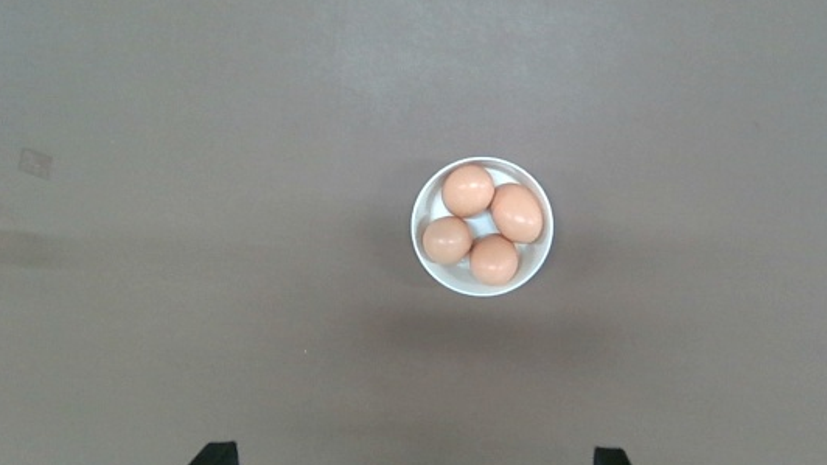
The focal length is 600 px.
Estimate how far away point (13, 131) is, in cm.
55.0
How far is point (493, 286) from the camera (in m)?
0.52
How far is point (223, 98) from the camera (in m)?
0.54
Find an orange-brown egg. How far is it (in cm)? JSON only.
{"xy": [516, 213], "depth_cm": 50.6}
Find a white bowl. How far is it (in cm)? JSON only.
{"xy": [431, 207], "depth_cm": 53.0}
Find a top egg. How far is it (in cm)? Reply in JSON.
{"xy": [468, 187], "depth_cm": 50.1}
